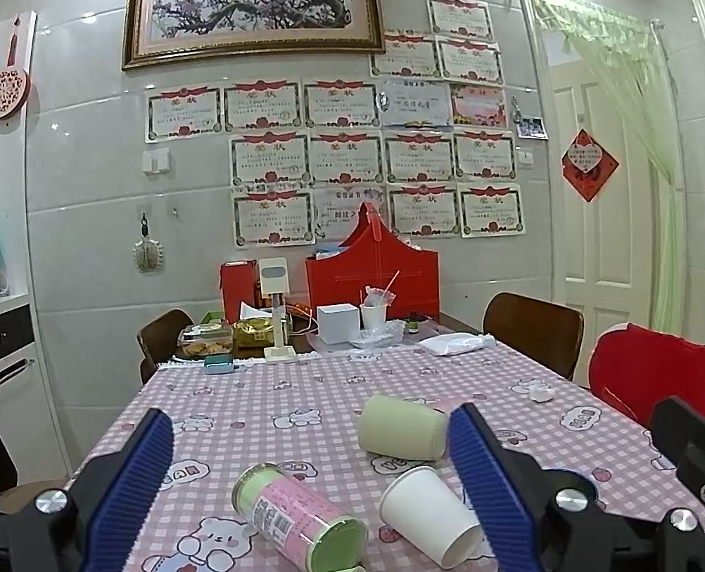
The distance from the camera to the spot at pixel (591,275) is 228.5 centimetres.
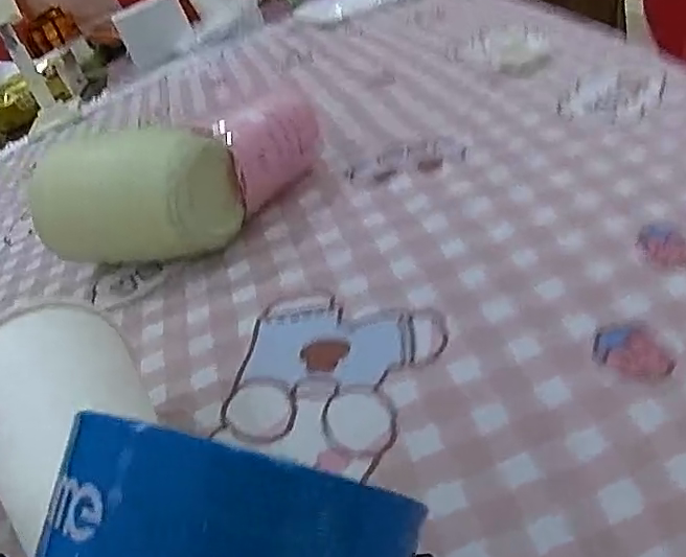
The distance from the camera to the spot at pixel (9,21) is 67.9 centimetres.
